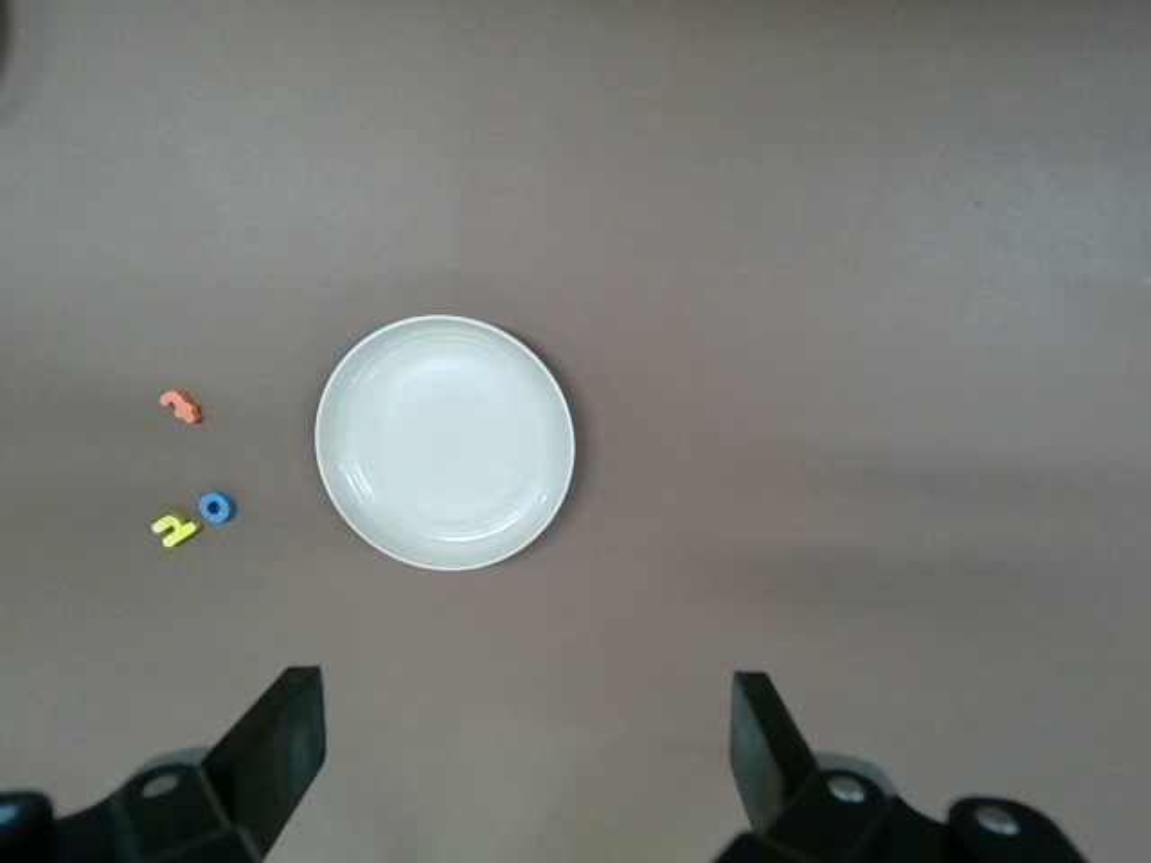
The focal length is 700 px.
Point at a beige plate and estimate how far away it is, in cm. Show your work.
Location: (445, 443)
Opposite edges: (315, 443), (574, 443)
Span in pixels = 574 − 315 = 259 px
True span ≈ 19.9 cm
Depth = focal length × true span / span in pixels = 700 × 19.9 / 259 = 53.8 cm
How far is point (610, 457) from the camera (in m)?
0.548
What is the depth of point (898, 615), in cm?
56.0
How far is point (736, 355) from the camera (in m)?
0.526
